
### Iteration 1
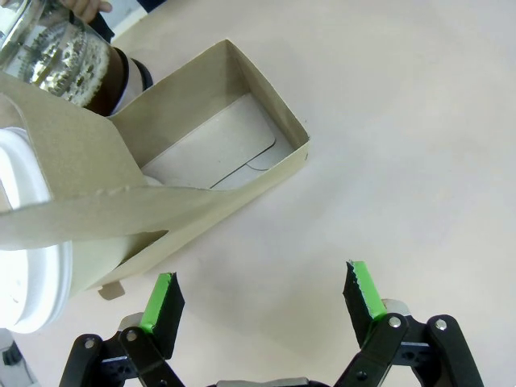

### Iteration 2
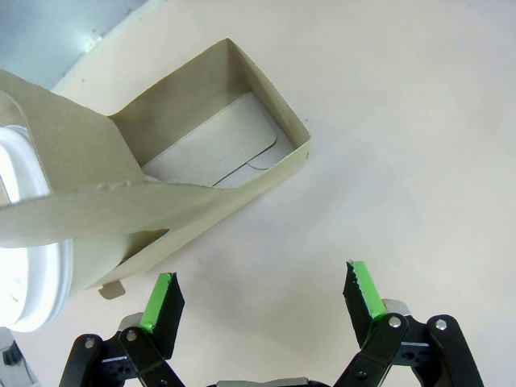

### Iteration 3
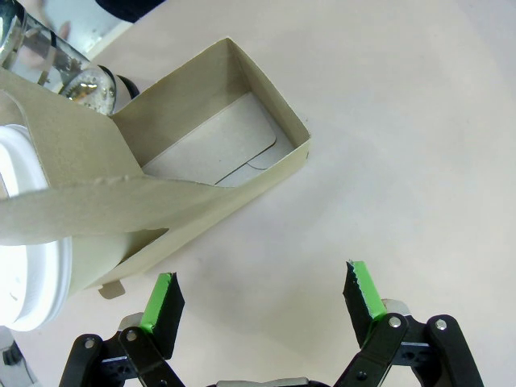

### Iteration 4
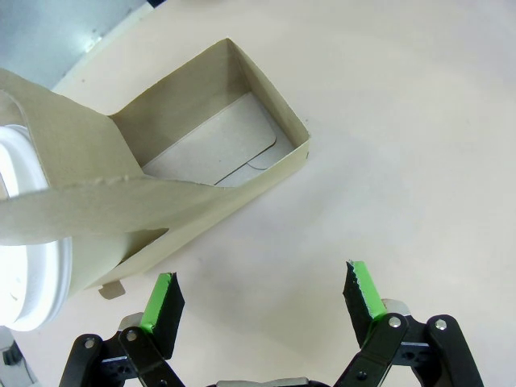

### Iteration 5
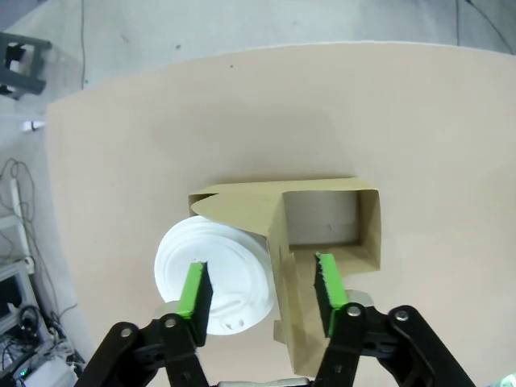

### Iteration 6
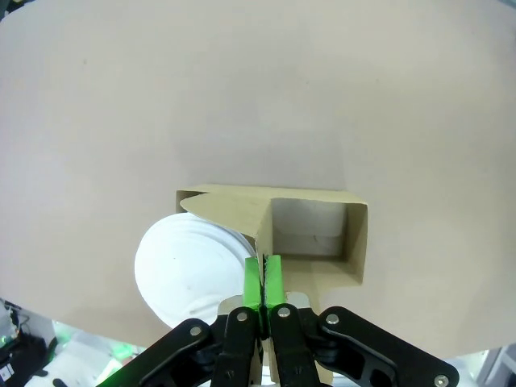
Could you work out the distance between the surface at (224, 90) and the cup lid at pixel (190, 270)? 24 centimetres.
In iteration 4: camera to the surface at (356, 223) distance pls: 23 centimetres.
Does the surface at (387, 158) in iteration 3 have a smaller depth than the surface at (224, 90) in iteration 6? Yes.
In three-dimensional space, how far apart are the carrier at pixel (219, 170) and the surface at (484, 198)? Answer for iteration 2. 25 centimetres.
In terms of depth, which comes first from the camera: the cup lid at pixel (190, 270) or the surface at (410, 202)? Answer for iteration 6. The cup lid at pixel (190, 270).
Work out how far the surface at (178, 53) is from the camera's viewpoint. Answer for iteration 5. 120 centimetres.
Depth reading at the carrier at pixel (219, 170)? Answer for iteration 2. 25 centimetres.
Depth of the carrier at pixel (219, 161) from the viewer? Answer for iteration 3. 26 centimetres.
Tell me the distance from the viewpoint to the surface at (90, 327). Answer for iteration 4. 26 centimetres.
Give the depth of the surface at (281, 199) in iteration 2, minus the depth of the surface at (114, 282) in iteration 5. -16 centimetres.
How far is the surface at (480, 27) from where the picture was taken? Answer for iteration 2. 22 centimetres.
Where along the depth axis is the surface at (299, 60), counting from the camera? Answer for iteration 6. 34 centimetres.
